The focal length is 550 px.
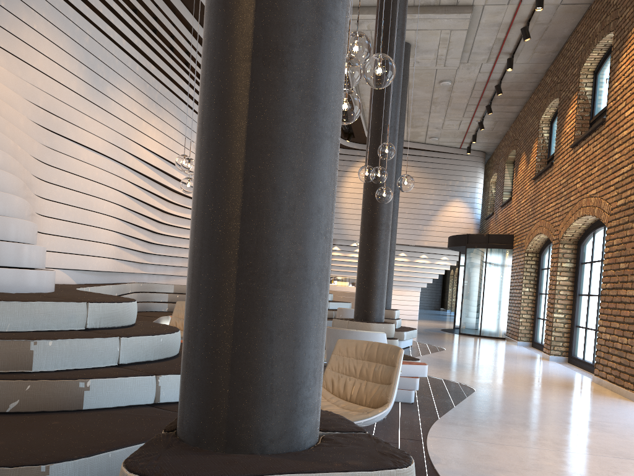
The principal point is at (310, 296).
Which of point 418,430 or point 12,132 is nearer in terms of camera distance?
point 418,430

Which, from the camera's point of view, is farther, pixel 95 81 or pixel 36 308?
pixel 95 81

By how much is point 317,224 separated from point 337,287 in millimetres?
18542

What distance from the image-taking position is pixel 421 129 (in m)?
17.0

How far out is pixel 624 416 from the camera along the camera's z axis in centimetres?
551

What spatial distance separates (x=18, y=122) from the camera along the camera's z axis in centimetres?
509

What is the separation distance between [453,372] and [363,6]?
6.70 meters

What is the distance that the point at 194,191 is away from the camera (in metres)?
1.38

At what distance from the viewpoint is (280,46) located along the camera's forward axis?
1258 mm

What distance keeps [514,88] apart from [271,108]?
1370 centimetres

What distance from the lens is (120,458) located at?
7.55ft

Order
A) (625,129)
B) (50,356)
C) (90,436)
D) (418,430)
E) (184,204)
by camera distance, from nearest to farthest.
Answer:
(90,436) < (50,356) < (418,430) < (625,129) < (184,204)

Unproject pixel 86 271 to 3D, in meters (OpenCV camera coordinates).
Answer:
(-2.78, -0.31, 6.79)

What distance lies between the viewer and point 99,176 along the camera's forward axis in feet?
22.0

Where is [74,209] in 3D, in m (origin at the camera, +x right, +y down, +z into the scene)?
(-2.70, -1.00, 6.24)

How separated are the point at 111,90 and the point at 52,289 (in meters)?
3.74

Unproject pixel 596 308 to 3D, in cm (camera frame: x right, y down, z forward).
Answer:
(470, 19, 897)

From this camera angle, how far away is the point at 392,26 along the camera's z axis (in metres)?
6.47

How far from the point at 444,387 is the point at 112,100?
17.9ft

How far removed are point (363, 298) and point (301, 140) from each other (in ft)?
17.6

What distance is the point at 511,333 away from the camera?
13.7m

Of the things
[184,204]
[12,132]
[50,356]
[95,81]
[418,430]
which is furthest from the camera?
[184,204]
